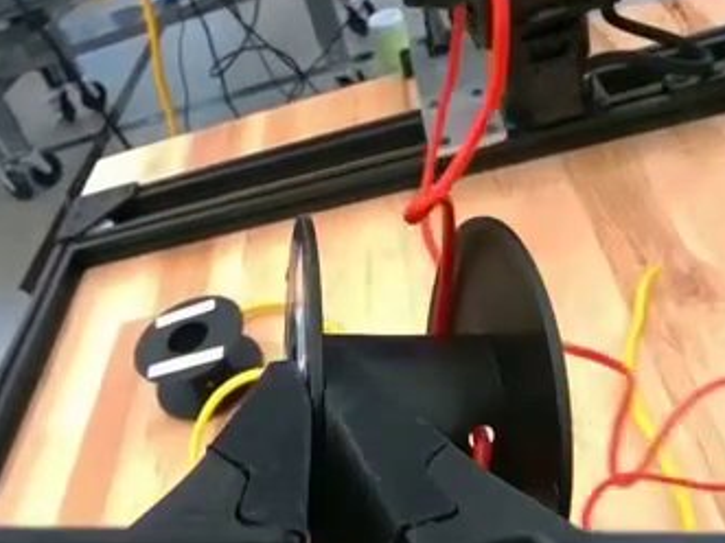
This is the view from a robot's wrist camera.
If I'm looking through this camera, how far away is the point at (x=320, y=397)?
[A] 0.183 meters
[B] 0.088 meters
B
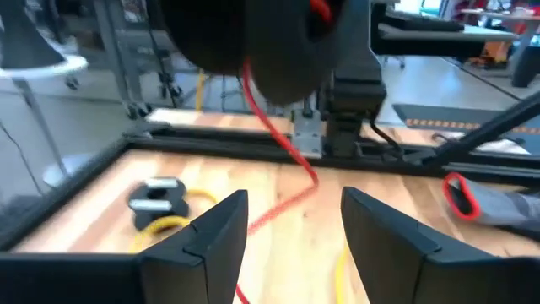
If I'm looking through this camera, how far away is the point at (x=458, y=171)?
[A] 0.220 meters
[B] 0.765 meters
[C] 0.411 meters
C
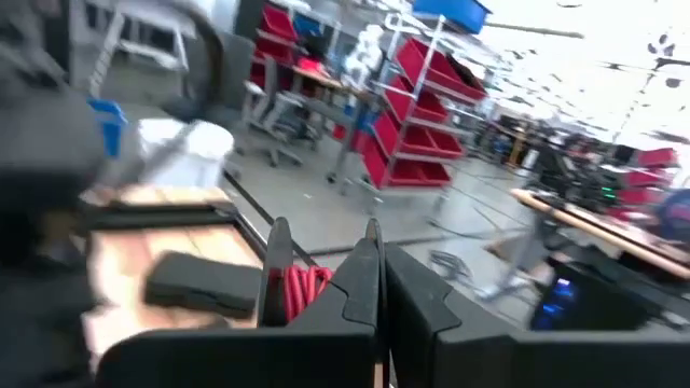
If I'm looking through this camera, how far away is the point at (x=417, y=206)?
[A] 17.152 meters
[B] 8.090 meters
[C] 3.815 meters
C
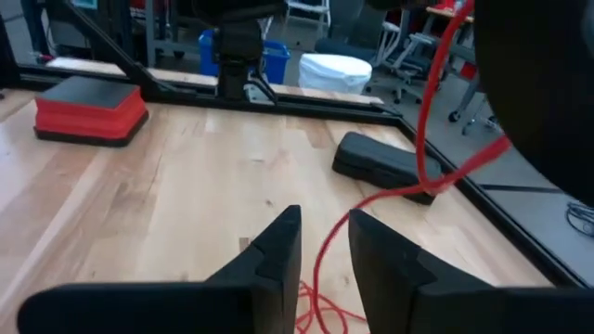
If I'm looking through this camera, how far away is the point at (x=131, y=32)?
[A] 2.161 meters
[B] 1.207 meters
A
